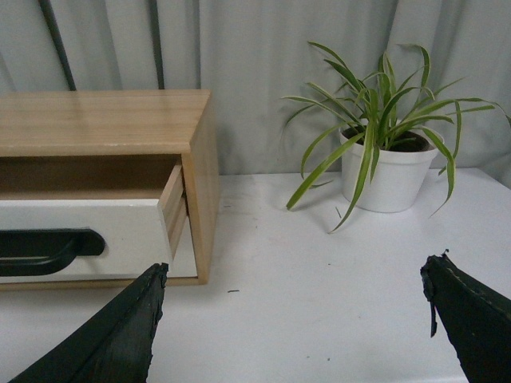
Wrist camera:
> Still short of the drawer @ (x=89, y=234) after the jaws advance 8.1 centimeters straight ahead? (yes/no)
Yes.
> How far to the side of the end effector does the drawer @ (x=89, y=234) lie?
That's 14.7 centimeters to the left.
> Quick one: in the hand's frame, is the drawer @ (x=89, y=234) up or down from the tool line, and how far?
You'd move 9.1 centimeters down.
